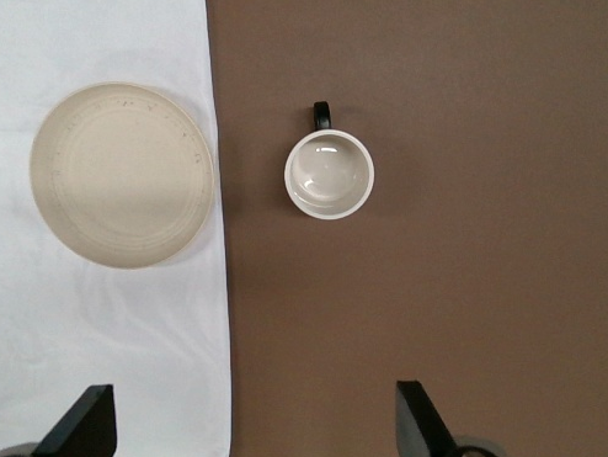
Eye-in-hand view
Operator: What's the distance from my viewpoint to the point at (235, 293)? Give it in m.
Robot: 0.623 metres
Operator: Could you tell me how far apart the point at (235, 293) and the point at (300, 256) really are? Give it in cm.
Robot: 9.9 centimetres
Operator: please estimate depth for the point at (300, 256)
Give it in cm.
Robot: 61.3 centimetres
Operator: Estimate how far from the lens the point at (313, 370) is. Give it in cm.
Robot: 64.4 centimetres
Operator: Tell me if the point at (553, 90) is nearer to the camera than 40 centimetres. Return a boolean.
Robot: false
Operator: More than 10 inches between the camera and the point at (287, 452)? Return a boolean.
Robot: true
